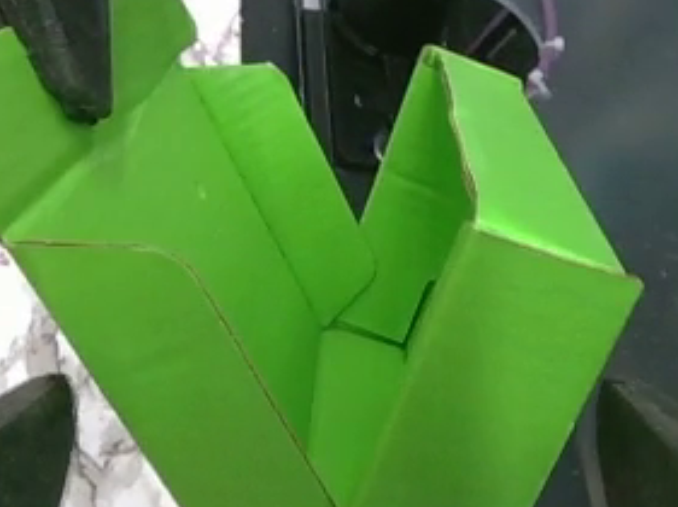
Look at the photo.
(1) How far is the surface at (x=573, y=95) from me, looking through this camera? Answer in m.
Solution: 0.573m
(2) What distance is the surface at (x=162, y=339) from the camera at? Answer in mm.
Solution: 129mm
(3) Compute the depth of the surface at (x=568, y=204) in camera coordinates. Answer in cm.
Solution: 13.8cm
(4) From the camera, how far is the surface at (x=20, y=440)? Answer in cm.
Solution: 12.7cm
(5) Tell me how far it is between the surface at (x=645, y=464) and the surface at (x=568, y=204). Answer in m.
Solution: 0.039m
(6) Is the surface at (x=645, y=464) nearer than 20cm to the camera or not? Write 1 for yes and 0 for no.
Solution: 1
